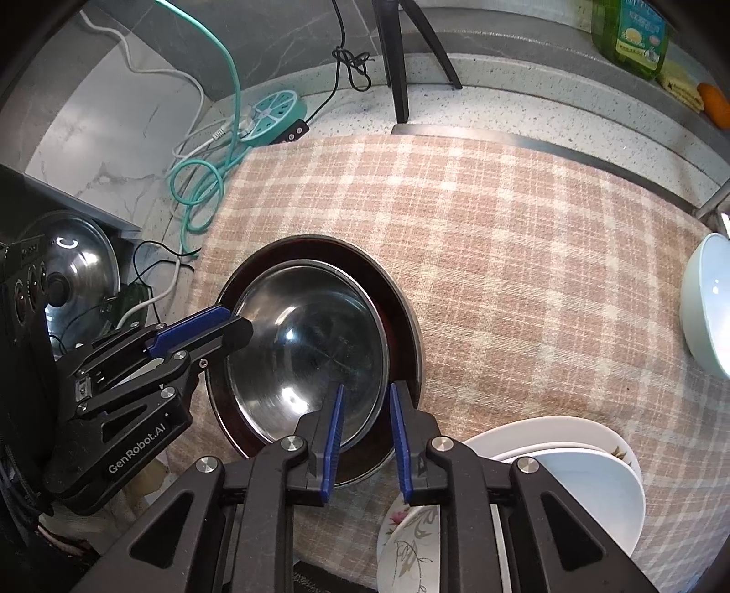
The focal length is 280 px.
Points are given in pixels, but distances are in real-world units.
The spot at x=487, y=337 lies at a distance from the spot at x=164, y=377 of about 19.0 cm.
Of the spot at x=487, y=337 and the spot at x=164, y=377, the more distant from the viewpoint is the spot at x=487, y=337.
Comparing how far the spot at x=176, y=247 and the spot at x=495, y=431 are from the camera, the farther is the spot at x=176, y=247.
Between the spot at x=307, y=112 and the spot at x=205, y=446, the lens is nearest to the spot at x=205, y=446.
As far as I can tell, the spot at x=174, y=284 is 33.6 cm from the camera.
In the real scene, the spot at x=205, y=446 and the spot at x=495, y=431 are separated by 28.3 cm, point to point.
